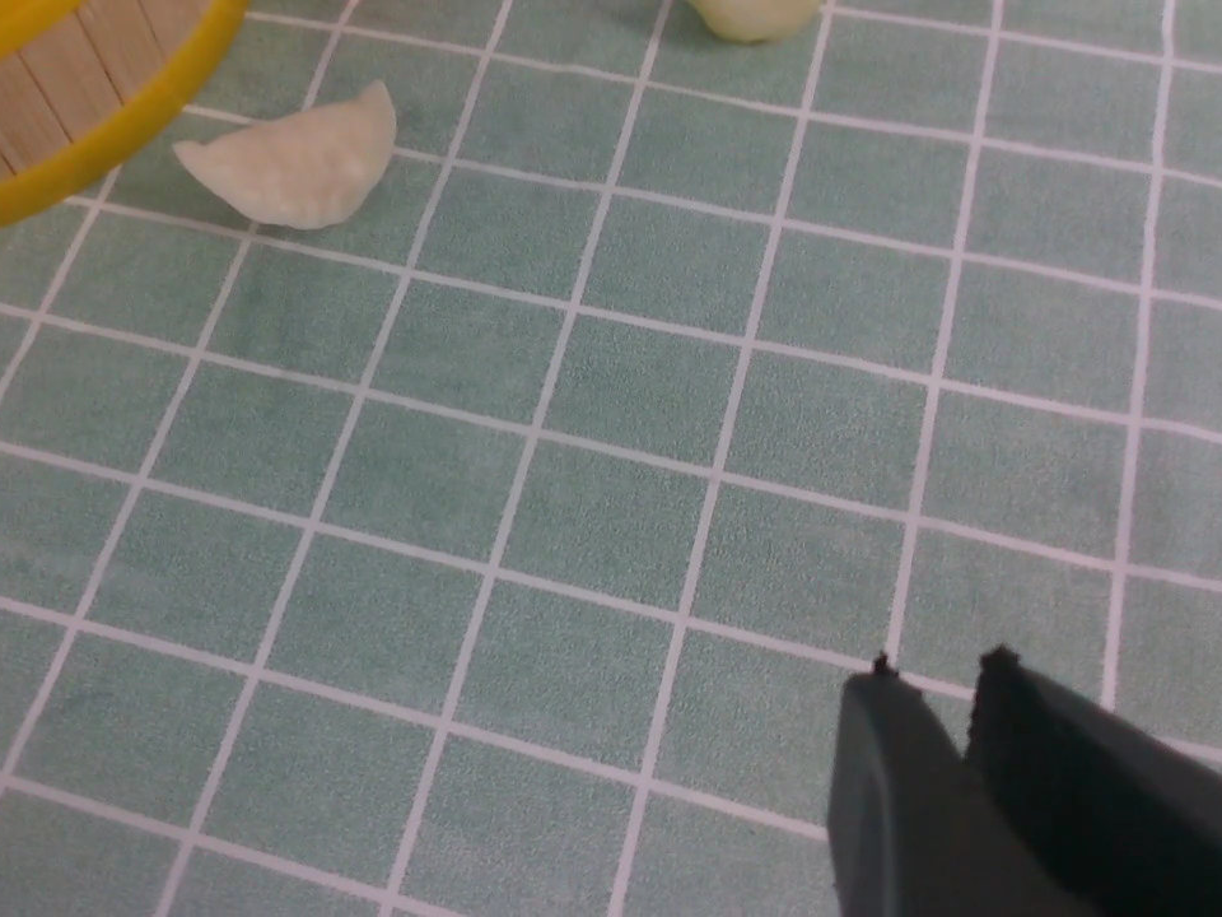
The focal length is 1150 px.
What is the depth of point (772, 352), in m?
0.311
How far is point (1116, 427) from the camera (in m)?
0.293
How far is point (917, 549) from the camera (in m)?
0.285
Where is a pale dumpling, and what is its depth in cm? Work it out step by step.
Pixel: (293, 170)
Edge pixels: (218, 195), (393, 140)
Size in the image = √((393 - 218)² + (195 - 140)²) = 183 px
Actual size ≈ 5.1 cm
Depth = focal length · actual size / size in the image = 1150 · 5.1 / 183 = 32.0 cm
